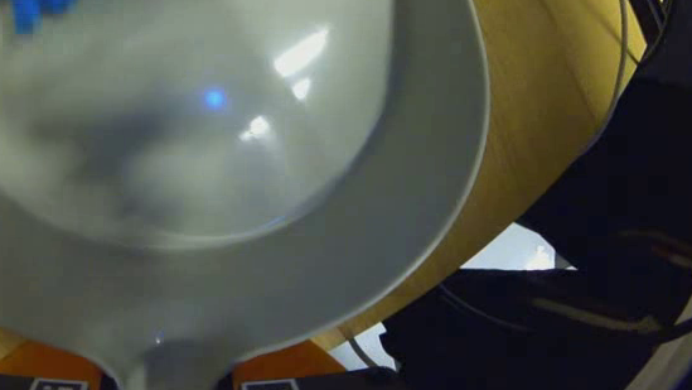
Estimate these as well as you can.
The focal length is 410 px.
What's the depth to the surface at (105, 168), in m? Use a full sentence. The range from the camera to the surface at (105, 168) is 0.113 m.
Please tell me the depth of the surface at (383, 48) as seen from the camera. I need it in m. Use a full sentence. Along the camera's viewing axis, the surface at (383, 48) is 0.143 m out.
How far is the surface at (348, 38) from where the picture was taken, in m? Use a full sentence. From where the picture was taken, the surface at (348, 38) is about 0.138 m away.
Check whether the distance from the camera to the dustpan near (165, 107) is below 0.3 m. Reply YES or NO. YES
Distance of the surface at (335, 174) from the lens, in m? Use a full sentence. Relative to the camera, the surface at (335, 174) sits at a depth of 0.145 m.
If I drew a straight line from the surface at (348, 38) to the dustpan near (165, 107), how long would it be, in m? Use a full sentence. The direct distance between the surface at (348, 38) and the dustpan near (165, 107) works out to 0.072 m.
Depth estimate for the surface at (343, 222), please. I need it in m. Use a full sentence. The camera is separated from the surface at (343, 222) by 0.137 m.
